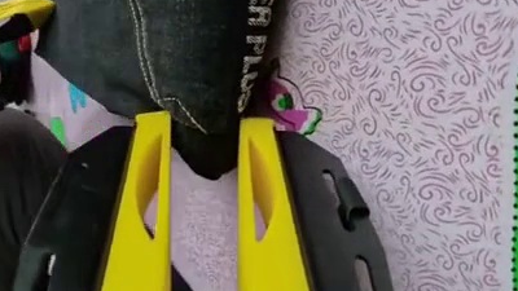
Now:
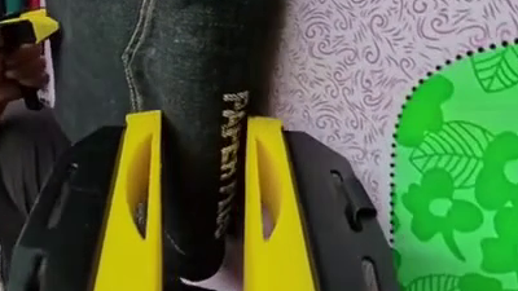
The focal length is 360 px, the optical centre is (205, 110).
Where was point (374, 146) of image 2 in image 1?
[493, 104]
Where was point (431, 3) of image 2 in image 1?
out of view
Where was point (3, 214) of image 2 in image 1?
out of view
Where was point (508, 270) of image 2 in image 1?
out of view
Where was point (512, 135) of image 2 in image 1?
out of view
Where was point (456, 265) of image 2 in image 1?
out of view
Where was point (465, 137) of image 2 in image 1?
out of view
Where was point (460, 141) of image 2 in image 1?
out of view
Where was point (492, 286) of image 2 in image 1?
out of view
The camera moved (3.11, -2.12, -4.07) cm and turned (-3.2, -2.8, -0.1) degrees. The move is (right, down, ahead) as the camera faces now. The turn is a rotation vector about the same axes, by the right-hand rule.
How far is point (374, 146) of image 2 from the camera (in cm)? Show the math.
In image 1: (493, 104)
Lens distortion: too large to triangulate
Depth by eye ≈ 13.0 cm
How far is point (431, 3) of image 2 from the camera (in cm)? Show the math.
In image 1: out of view, so can't triangulate
Depth by eye ≈ 10.2 cm
